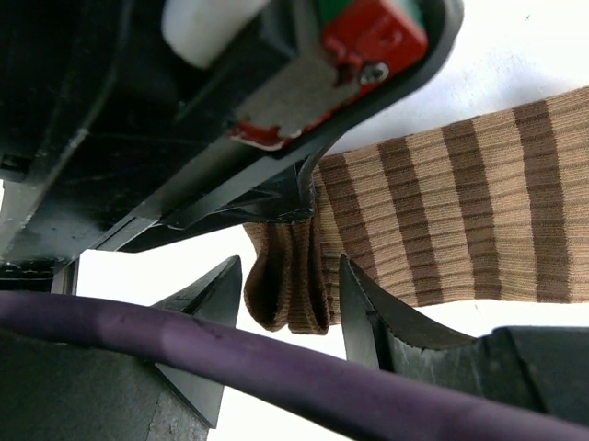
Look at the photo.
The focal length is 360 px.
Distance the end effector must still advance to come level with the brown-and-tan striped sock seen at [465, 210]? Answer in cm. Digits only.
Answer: 1.7
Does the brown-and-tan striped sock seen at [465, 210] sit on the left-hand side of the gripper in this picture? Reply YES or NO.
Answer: NO.
